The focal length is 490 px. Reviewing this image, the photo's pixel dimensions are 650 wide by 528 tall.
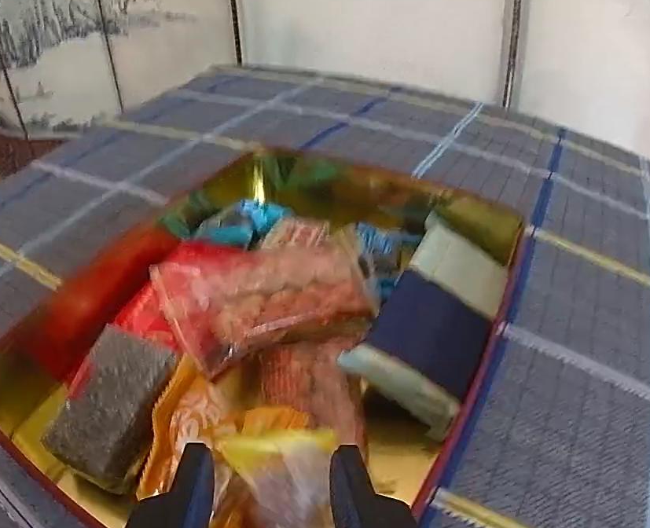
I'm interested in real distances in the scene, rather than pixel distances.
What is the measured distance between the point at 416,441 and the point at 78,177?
373 millimetres

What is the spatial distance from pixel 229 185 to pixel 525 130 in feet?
1.192

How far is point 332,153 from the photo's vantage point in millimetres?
420

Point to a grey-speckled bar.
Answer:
(109,402)

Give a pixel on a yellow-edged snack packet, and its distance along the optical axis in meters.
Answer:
(278, 496), 0.100 meters

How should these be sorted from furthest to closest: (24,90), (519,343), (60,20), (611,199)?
(24,90)
(60,20)
(611,199)
(519,343)

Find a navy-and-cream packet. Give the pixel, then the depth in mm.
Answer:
(439, 324), 218 mm

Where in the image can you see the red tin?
(406,462)

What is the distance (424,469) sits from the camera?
0.185 meters

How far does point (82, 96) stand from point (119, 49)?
0.245 meters

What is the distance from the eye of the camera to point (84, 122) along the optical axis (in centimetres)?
130.5

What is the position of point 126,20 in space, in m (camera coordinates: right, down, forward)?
(-0.458, -0.614, 1.007)

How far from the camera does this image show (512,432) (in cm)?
20.0

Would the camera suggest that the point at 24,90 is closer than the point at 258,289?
No

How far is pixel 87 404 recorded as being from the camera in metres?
0.168

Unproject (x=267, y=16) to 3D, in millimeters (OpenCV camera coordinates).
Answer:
(-91, -456, 797)

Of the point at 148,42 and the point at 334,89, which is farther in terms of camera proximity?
the point at 148,42

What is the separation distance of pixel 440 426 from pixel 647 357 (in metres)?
0.152

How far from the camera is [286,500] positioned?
10.0 cm

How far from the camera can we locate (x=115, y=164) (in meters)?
0.419

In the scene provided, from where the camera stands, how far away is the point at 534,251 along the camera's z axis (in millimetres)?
312
